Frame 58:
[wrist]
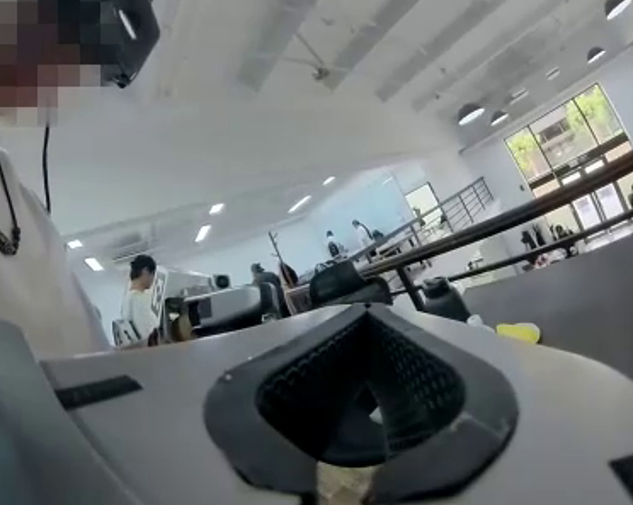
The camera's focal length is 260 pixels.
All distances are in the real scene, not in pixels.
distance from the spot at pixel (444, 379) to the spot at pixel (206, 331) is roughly 256 millimetres
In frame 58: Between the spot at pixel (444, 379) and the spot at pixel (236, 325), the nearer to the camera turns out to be the spot at pixel (444, 379).
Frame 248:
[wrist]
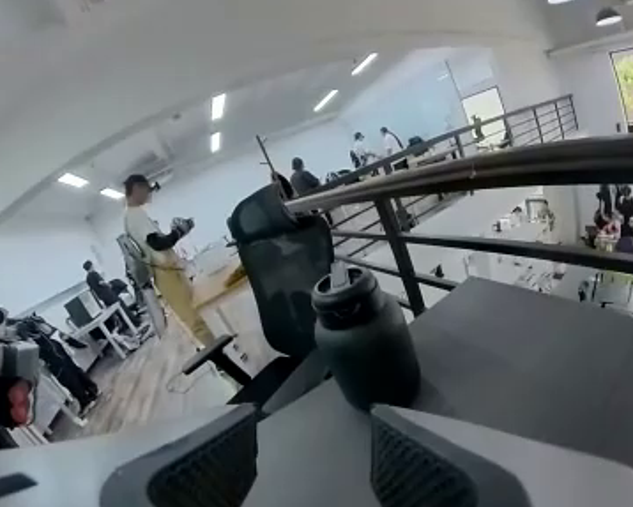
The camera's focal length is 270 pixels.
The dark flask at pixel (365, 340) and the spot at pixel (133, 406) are 3312 millimetres apart.
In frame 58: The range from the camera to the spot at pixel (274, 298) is 267 millimetres.
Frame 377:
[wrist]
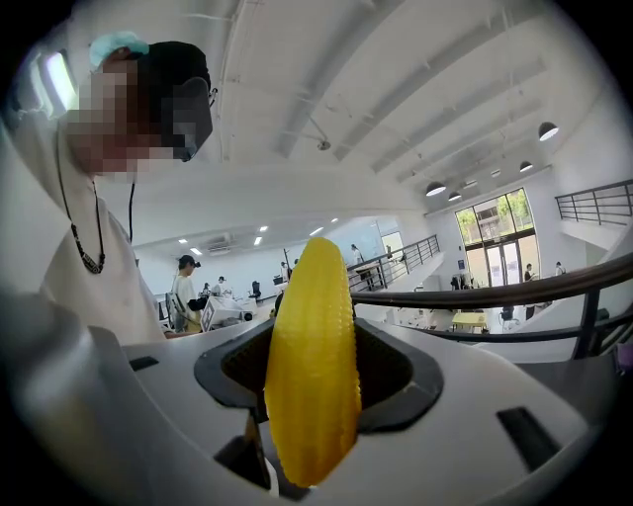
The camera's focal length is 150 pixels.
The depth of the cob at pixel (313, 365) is 65 millimetres.
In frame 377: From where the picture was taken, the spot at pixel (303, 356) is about 68 millimetres away.
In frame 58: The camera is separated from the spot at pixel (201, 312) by 275 millimetres.
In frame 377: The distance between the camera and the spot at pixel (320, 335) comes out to 74 millimetres.
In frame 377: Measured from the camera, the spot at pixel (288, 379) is 63 millimetres away.
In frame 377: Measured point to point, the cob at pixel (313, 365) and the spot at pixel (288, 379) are 16 millimetres apart.
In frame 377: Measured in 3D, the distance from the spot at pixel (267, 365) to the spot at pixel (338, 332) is 48 millimetres.
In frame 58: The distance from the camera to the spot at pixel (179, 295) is 302 millimetres.
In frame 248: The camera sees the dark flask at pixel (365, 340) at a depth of 323 millimetres.
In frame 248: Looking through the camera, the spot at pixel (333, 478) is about 283 millimetres away.
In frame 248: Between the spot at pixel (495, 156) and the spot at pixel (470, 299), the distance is 278 millimetres.
